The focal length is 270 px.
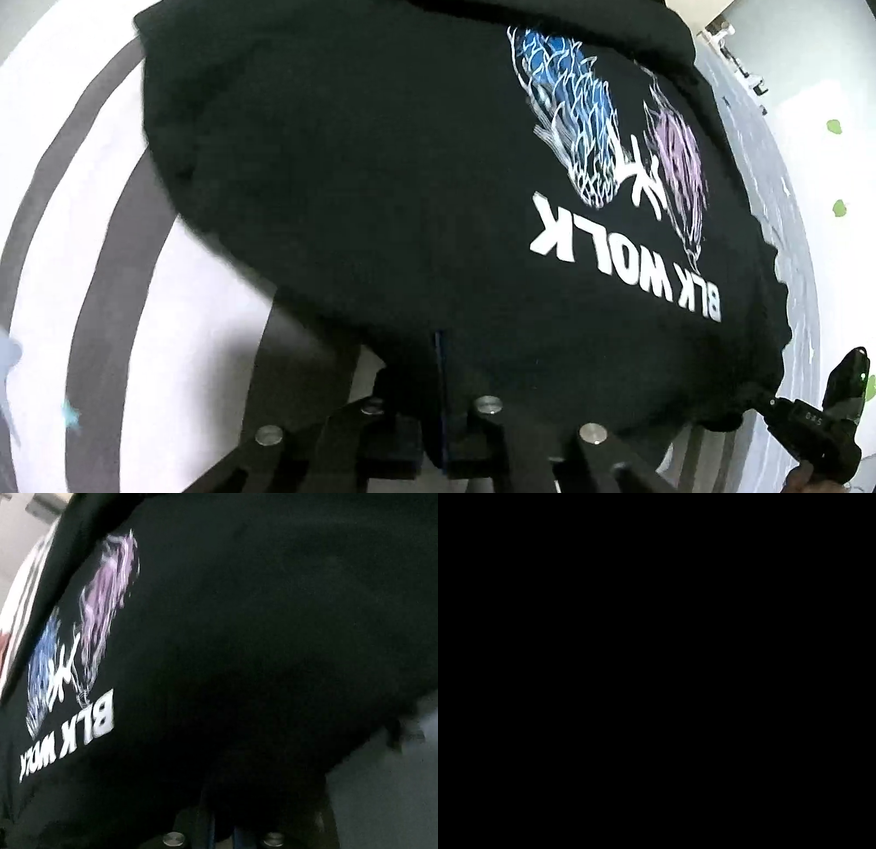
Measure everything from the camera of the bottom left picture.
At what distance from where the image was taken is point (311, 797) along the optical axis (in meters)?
0.102

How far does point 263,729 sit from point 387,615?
0.075 meters

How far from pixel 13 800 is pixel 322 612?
36.3cm

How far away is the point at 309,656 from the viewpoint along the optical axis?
4.32 inches

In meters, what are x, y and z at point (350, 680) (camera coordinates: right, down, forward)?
(0.052, 0.003, 0.100)

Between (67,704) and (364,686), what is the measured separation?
224 mm

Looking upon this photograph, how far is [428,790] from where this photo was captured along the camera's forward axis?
79 mm

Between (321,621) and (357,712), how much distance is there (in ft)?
0.137

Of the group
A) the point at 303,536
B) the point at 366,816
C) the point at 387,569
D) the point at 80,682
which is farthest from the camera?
the point at 80,682

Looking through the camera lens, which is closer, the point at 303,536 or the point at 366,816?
the point at 366,816

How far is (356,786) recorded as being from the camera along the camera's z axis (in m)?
0.097

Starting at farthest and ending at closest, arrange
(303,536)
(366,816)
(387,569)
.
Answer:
(303,536), (387,569), (366,816)

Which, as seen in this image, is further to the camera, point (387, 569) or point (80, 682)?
point (80, 682)

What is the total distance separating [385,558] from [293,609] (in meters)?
0.059

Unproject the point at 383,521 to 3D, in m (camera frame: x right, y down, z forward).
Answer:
(0.090, -0.089, 0.117)

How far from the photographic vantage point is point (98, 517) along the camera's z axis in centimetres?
29.9

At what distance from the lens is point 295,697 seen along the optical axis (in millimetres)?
109

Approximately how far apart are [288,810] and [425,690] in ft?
0.256

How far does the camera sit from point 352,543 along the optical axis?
12.1 cm

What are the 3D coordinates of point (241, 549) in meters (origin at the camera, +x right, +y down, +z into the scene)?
(0.013, -0.073, 0.152)

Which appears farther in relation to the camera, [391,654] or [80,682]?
[80,682]

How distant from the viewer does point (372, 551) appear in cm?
11.6

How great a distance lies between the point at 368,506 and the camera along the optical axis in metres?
0.124
